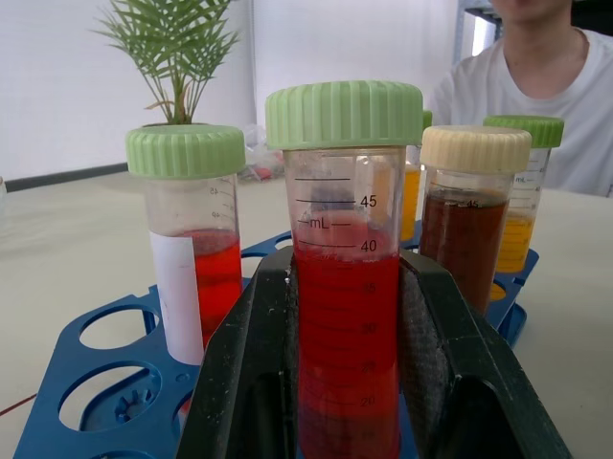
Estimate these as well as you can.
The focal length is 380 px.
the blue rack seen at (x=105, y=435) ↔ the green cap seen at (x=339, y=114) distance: 10.0 cm
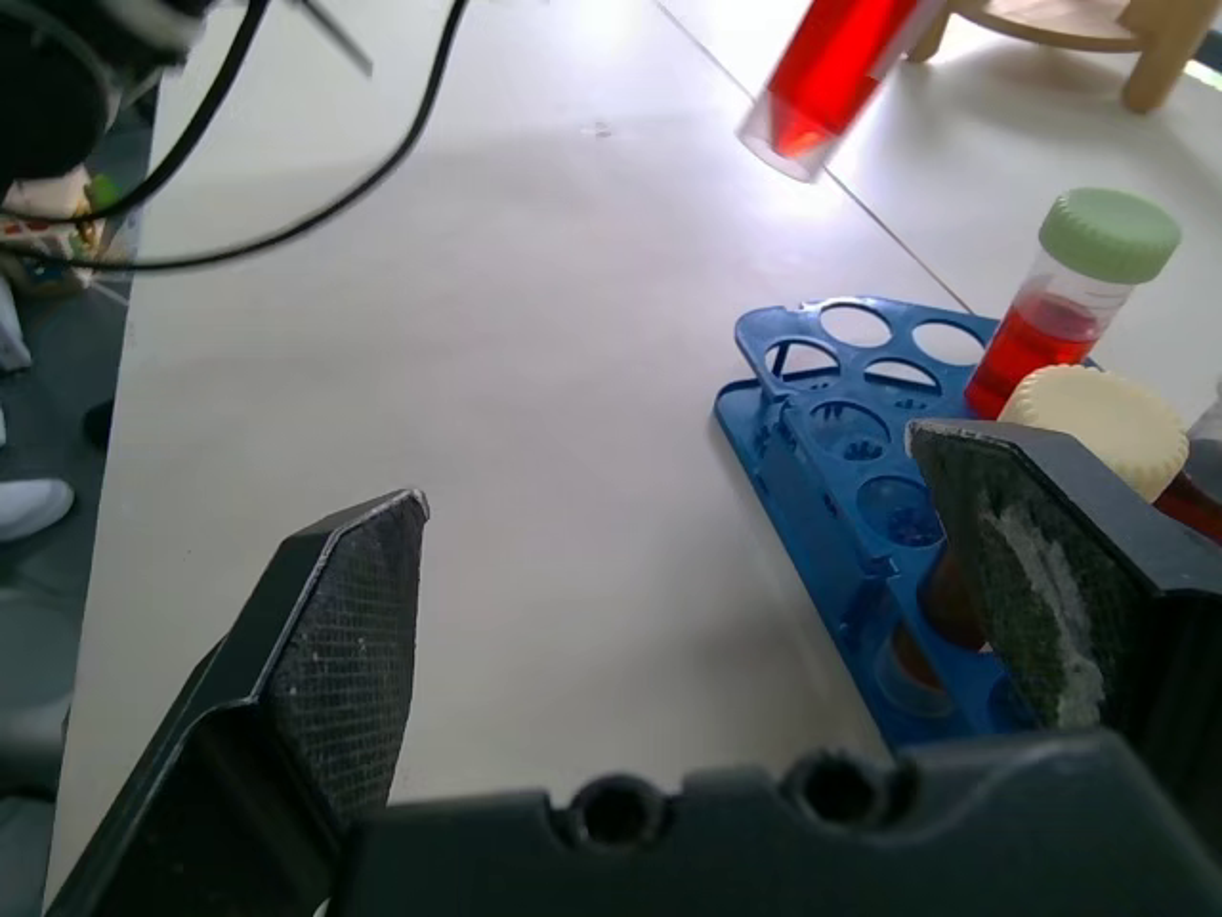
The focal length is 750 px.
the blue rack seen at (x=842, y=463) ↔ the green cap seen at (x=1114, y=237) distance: 9.7 cm
